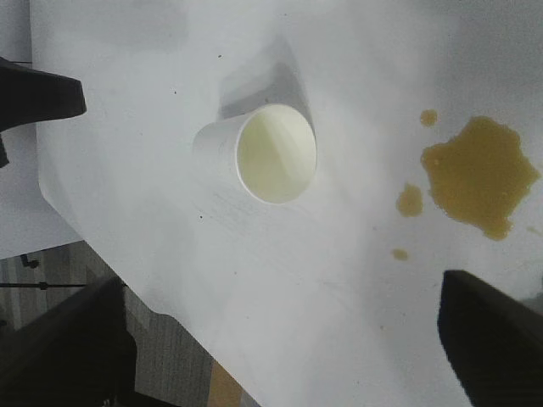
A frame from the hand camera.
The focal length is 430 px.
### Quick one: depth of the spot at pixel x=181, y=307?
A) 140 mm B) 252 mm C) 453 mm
C

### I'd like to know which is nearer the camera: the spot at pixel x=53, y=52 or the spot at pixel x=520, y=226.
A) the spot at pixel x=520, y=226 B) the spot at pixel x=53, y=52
A

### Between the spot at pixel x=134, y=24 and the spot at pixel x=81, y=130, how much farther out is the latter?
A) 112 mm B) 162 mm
A

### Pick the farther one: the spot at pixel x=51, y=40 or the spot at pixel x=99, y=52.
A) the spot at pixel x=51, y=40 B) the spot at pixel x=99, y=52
A

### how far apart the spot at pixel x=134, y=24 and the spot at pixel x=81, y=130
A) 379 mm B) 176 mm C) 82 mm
B

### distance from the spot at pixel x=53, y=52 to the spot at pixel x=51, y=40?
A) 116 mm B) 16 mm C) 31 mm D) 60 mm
B

